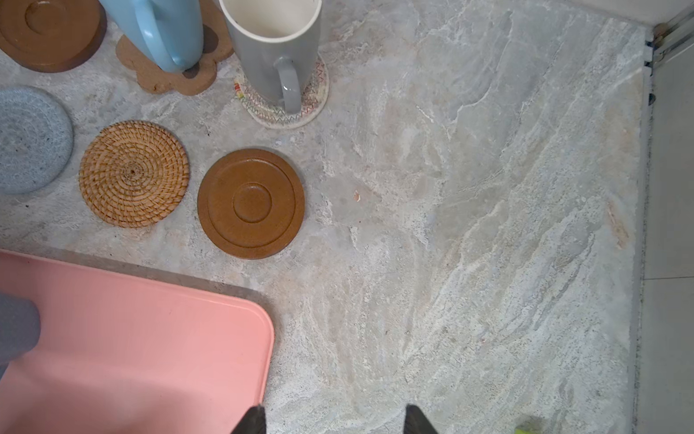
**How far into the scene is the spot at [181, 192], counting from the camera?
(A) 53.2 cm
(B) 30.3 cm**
(B)

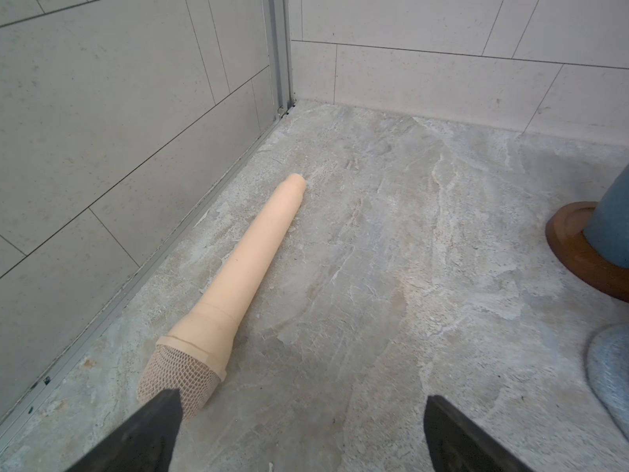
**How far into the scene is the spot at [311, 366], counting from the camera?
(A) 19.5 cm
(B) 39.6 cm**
(A)

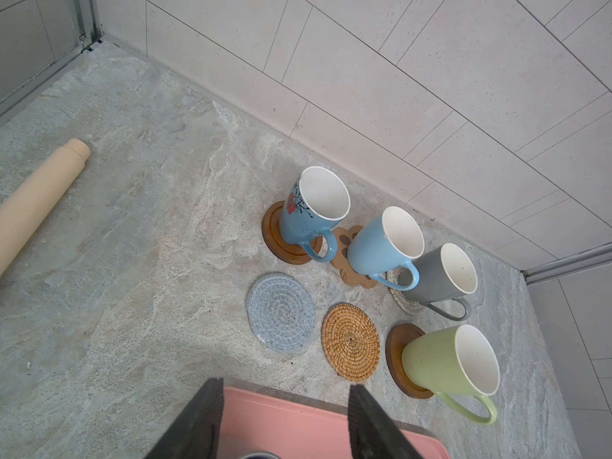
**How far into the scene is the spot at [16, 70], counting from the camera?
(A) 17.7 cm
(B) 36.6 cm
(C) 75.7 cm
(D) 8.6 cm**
(B)

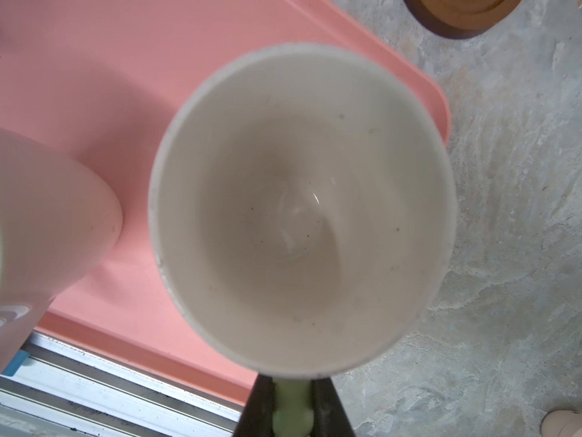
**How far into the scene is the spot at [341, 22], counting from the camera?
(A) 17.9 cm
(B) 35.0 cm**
(A)

